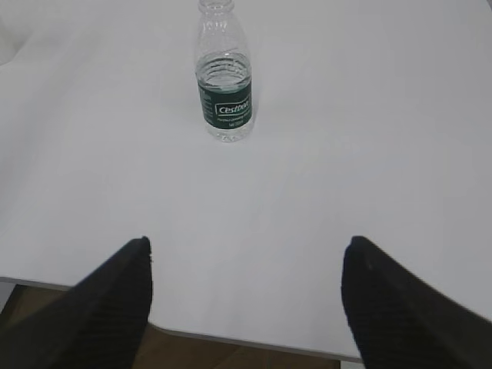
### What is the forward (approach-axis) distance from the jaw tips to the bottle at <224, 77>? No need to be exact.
11 in

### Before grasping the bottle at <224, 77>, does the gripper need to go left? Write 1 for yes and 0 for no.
1

